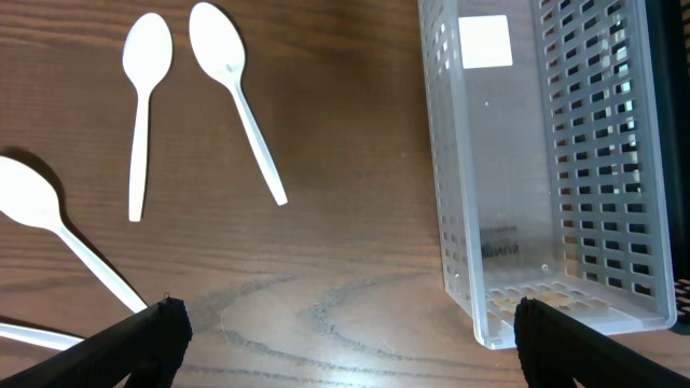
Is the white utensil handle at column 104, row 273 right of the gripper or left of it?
left
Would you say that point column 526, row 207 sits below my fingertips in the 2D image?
no
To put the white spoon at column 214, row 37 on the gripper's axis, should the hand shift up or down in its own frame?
up
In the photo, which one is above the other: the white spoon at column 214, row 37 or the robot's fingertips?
the white spoon at column 214, row 37
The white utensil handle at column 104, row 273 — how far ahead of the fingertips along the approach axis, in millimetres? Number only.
149
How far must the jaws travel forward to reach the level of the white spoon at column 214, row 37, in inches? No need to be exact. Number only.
9
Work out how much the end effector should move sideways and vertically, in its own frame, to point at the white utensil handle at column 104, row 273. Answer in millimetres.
194 to the left and 105 down
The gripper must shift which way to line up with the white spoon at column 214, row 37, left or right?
left
